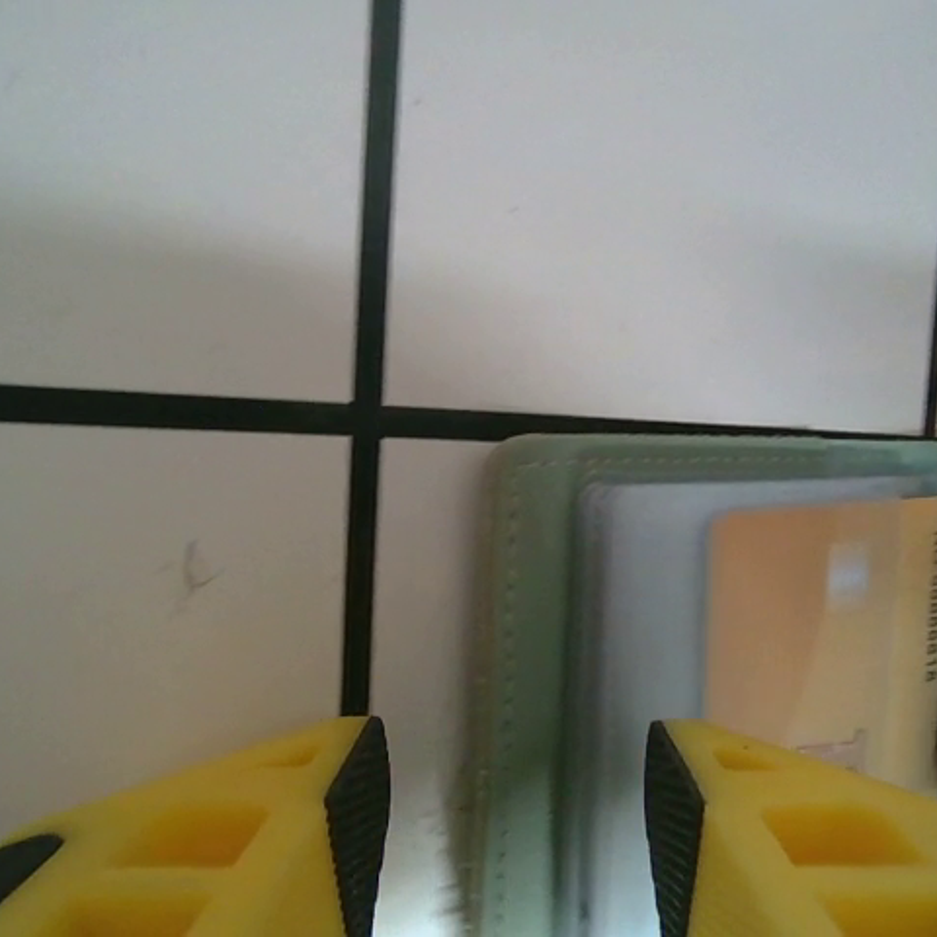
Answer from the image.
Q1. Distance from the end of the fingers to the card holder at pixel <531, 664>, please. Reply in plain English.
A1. The gap from the gripper tips to the card holder at pixel <531, 664> is around 1.3 cm.

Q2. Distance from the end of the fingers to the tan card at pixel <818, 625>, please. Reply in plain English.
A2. The gap from the gripper tips to the tan card at pixel <818, 625> is around 5.0 cm.

